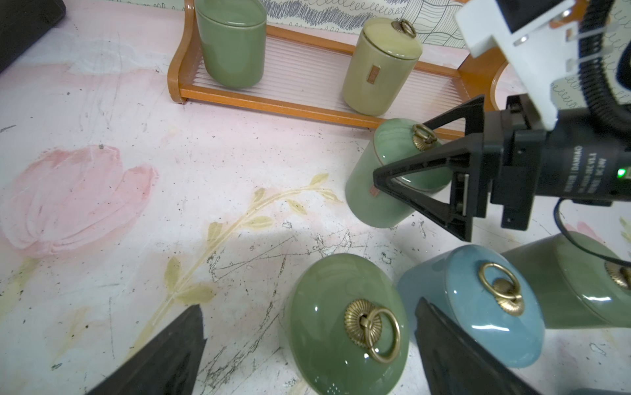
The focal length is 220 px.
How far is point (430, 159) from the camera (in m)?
0.150
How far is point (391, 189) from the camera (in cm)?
18.5
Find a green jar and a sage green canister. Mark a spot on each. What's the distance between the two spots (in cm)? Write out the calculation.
Green jar: at (342, 301), depth ≈ 12.5 cm
Sage green canister: at (231, 21), depth ≈ 22.5 cm
Difference across the image ≈ 24.1 cm
Depth difference = 22.5 - 12.5 = 10.0 cm
Straight-line distance = √(difference across the image² + depth difference²) = √(24.1² + 10.0²) = 26.1 cm
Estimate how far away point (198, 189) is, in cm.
22.9
